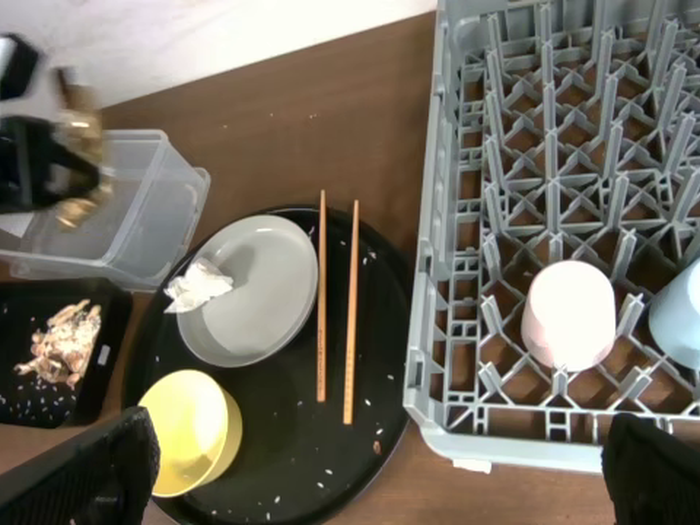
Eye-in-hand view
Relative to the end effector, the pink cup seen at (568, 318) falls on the right.
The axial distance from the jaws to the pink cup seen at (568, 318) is 219 mm.
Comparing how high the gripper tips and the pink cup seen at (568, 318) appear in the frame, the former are lower.
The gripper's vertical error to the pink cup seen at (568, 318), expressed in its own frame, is 106 mm down.
